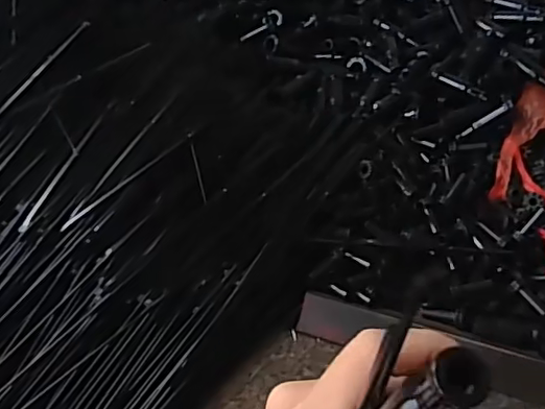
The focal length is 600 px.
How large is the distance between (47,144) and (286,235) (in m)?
0.23

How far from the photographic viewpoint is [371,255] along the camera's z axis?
0.56 metres

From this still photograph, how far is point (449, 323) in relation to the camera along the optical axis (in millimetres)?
519

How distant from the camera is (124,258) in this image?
20.11 inches

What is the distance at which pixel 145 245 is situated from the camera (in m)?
0.52

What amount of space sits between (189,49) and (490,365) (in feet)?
1.41

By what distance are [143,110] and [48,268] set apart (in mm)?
176

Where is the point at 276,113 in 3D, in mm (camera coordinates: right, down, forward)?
(5, -94, 622)

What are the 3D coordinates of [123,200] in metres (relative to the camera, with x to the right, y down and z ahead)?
(-0.128, -0.003, 0.533)

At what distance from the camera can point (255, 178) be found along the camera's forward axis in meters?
0.57

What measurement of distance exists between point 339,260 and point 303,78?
0.23 meters

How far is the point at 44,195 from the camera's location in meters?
0.52

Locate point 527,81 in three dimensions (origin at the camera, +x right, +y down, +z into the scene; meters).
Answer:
(0.271, -0.130, 0.621)

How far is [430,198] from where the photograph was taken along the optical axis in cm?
57.7

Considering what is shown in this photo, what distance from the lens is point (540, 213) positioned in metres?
0.55

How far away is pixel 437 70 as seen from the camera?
641 mm

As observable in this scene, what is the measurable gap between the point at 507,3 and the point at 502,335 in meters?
0.41
